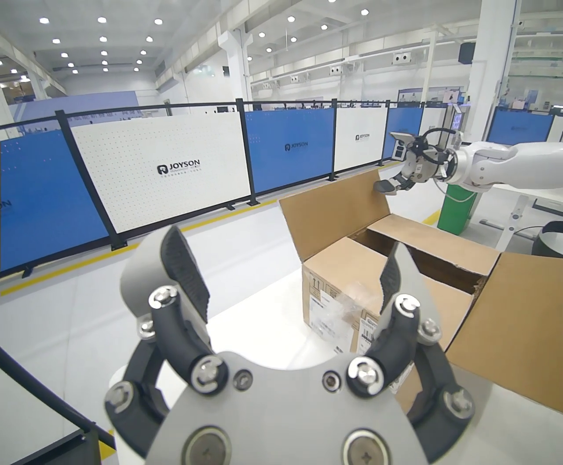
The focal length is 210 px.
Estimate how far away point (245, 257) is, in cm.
173.3
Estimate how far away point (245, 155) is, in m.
2.430
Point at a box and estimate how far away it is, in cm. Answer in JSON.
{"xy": [499, 305], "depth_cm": 26.8}
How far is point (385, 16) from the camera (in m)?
6.381
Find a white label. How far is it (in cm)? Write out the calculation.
Position in the image: (325, 314)
Edges: (309, 300), (351, 341)
Span in pixels = sqrt((351 - 309)**2 + (341 - 300)**2) = 59 px
True span ~ 10.0 cm
Distance = focal length * true span / span in pixels = 210 * 10.0 / 59 = 35.6 cm
